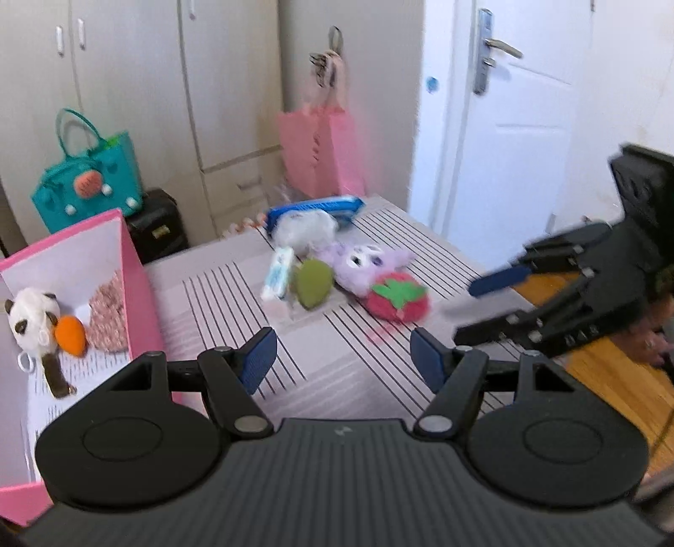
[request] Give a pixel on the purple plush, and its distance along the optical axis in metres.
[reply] (367, 263), 0.338 metres
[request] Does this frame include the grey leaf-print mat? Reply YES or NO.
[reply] NO
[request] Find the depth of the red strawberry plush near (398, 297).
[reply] 0.302 metres
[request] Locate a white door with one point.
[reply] (506, 126)
